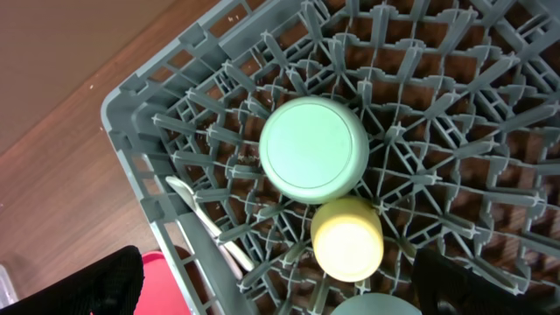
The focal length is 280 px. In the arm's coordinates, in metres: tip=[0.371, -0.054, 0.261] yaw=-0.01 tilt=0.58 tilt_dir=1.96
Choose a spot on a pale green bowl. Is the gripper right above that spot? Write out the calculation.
Pale green bowl: at (313, 148)
Spot straight below the gripper: (324, 214)
Gap right in the picture: about -0.011 m
Gap up in the picture: about 0.062 m
Picture right, in the arm's axes = (cos(yaw), sin(yaw)) = (cos(-0.01), sin(-0.01)) = (1.000, -0.010)
Picture up, in the arm's axes = (-sin(yaw), cos(yaw)) = (0.010, 1.000)
Move = gap right * picture right + gap up * picture up = -0.011 * (1.000, -0.010) + 0.062 * (0.010, 1.000) = (-0.010, 0.062) m
Target = tip + move = (0.371, -0.054) + (-0.010, 0.062) = (0.361, 0.008) m
Distance to move = sqrt((-0.010)^2 + 0.062^2) = 0.063 m
Lined up (within 0.02 m)? 0.063 >= 0.02, so no
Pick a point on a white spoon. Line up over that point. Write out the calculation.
White spoon: at (179, 186)
Spot straight below the gripper: (324, 214)
Gap right in the picture: about -0.184 m
Gap up in the picture: about 0.024 m
Picture right, in the arm's axes = (cos(yaw), sin(yaw)) = (cos(-0.01), sin(-0.01)) = (1.000, -0.010)
Picture up, in the arm's axes = (-sin(yaw), cos(yaw)) = (0.010, 1.000)
Move = gap right * picture right + gap up * picture up = -0.184 * (1.000, -0.010) + 0.024 * (0.010, 1.000) = (-0.184, 0.026) m
Target = tip + move = (0.371, -0.054) + (-0.184, 0.026) = (0.187, -0.028) m
Distance to move = sqrt((-0.184)^2 + 0.026^2) = 0.186 m
Lined up to begin with (within 0.02 m)? 0.186 >= 0.02, so no
